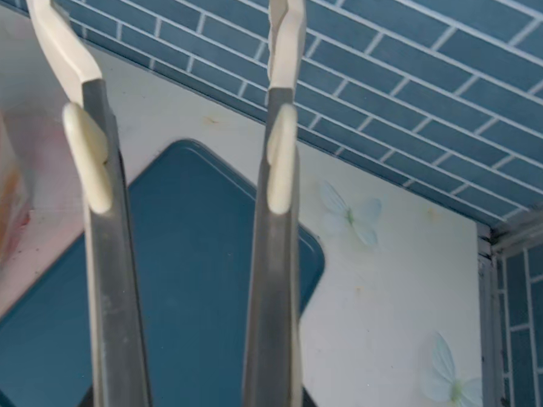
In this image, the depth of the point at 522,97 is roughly 22 in.
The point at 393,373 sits 23 in from the camera.
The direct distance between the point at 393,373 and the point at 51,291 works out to 17 in.
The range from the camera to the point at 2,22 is 22 in.
